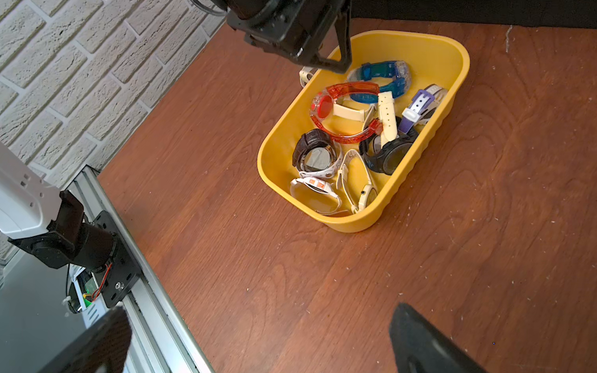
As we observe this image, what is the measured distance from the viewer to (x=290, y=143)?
368mm

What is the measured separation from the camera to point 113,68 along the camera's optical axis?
1.894ft

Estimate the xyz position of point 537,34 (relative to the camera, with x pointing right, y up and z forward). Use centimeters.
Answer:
(28.1, 17.1, 35.0)

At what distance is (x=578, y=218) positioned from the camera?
10.33 inches

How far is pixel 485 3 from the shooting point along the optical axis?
0.358 meters

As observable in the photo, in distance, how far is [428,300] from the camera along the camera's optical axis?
27.0 cm

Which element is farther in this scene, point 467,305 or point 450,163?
point 450,163

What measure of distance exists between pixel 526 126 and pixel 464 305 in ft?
0.613

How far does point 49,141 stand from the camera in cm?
53.3

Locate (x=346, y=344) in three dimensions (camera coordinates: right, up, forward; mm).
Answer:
(43, -143, 275)

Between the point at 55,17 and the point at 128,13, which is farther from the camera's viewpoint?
the point at 128,13

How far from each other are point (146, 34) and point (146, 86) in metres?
0.120

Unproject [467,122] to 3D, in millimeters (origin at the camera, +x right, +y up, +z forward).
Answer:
(190, 70, 330)

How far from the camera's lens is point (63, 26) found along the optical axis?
1.567 ft

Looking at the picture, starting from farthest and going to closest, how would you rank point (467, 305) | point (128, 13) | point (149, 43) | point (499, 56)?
point (149, 43) > point (128, 13) > point (499, 56) > point (467, 305)

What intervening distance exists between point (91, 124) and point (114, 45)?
0.189m

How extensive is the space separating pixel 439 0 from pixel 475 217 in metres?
0.284

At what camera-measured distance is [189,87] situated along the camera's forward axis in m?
0.591

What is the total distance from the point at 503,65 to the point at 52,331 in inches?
29.52

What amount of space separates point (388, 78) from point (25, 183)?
1.636 ft

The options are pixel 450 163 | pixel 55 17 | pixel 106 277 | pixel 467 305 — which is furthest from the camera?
pixel 55 17

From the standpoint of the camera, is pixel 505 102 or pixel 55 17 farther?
pixel 55 17

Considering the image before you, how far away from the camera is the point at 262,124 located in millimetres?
453
